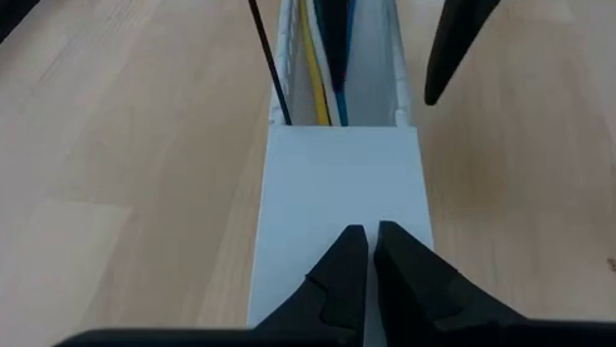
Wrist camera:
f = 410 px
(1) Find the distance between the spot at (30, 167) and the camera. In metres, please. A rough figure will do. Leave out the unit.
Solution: 0.18
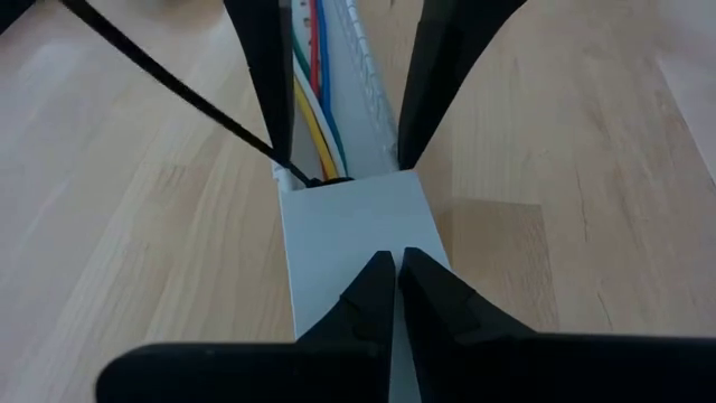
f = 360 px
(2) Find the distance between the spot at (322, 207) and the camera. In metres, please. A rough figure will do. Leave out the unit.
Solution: 0.12
